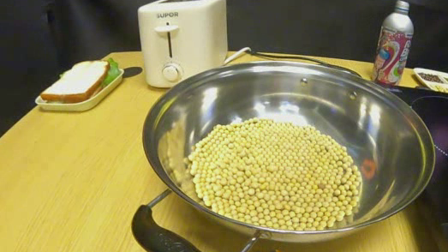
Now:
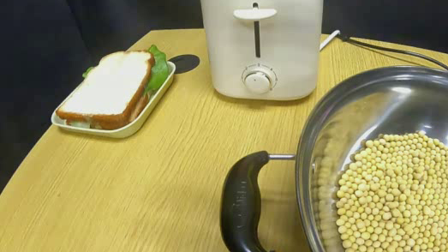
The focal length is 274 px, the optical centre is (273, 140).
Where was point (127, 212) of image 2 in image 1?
[79, 146]
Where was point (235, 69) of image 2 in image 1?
[158, 67]
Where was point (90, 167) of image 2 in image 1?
[60, 127]
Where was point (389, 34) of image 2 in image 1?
[299, 49]
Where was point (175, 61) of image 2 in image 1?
[125, 69]
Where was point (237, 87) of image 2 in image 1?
[159, 78]
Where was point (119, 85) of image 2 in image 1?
[84, 79]
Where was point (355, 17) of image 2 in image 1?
[268, 37]
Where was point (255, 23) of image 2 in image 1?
[168, 34]
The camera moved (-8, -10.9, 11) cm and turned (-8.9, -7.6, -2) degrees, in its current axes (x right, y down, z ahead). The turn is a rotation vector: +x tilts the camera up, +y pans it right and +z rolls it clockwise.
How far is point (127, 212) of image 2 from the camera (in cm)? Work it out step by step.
Match in image 1: (79, 146)
Lens distortion: too large to triangulate
Depth by eye ≈ 19.0 cm
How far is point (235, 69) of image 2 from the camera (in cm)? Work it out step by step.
Match in image 1: (158, 67)
Lens distortion: too large to triangulate
Depth by eye ≈ 25.1 cm
